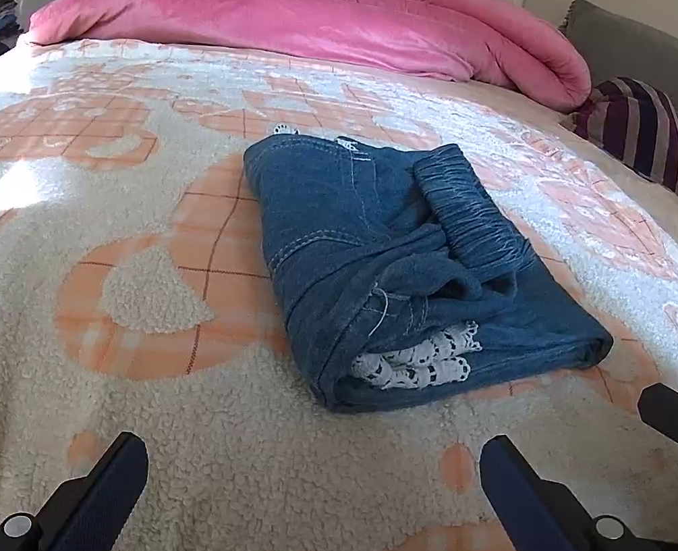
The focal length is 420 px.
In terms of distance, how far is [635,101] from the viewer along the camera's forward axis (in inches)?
36.19

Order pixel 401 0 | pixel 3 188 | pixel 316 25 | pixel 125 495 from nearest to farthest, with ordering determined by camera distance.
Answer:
pixel 125 495 → pixel 3 188 → pixel 316 25 → pixel 401 0

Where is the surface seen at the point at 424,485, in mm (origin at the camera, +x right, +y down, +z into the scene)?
(34, 79, 142)

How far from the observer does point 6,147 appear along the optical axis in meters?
0.268

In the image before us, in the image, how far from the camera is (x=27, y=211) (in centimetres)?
21.1

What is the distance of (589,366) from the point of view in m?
0.211

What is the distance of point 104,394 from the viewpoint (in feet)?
0.451

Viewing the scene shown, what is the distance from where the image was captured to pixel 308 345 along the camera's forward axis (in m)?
0.146

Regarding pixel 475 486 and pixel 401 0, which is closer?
pixel 475 486

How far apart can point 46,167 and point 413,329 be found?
29.1 cm

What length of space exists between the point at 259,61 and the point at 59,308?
0.609 m

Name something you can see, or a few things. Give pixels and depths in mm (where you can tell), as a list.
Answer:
- striped pillow [649,130]
- blue denim pants [406,272]: 148 mm
- rolled pink duvet [318,22]: 749 mm

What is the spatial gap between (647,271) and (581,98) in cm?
110.8

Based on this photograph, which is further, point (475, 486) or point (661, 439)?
point (661, 439)

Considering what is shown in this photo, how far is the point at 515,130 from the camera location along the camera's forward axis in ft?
2.084

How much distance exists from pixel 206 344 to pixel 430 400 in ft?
0.325

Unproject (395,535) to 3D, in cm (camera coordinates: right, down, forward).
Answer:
(2.2, 9.2, 12.6)

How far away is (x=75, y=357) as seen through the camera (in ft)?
0.479
